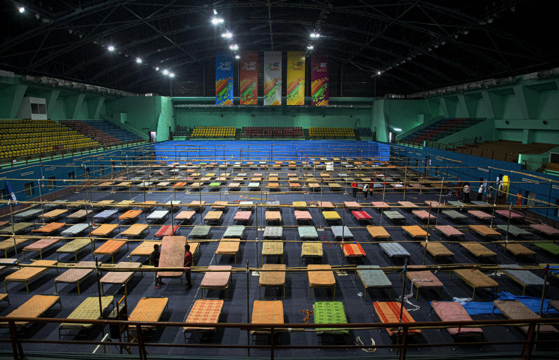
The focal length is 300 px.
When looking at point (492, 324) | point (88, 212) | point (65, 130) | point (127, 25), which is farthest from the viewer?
point (65, 130)

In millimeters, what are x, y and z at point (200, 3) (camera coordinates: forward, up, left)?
(22734, 13496, 6013)

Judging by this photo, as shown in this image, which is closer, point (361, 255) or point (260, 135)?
point (361, 255)

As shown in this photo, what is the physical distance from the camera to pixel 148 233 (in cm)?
1281

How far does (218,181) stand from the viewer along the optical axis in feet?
70.4

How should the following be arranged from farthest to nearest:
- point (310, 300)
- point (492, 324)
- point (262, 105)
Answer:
point (262, 105) > point (310, 300) > point (492, 324)

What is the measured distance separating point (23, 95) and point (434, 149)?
34.9m

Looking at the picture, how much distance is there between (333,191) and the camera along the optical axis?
20.5 meters

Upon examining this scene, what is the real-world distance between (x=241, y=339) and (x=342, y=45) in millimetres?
33227

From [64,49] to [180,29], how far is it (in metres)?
8.76

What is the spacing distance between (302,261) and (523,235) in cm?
923

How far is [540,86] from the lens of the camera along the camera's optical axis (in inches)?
842

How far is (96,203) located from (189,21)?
2153 centimetres

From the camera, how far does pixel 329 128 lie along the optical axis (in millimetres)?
42031

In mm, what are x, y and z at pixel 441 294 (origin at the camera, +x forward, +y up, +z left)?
(8391, -3222, -4570)

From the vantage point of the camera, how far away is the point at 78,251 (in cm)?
1037

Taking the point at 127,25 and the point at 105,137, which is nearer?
the point at 127,25

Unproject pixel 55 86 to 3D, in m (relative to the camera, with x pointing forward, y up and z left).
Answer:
(26.92, 8.44, 20.25)

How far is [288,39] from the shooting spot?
112ft

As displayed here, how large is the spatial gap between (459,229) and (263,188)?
38.3ft

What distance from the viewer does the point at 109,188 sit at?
21.3 metres

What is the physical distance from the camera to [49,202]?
12.1 metres

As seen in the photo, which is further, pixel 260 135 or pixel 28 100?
pixel 260 135
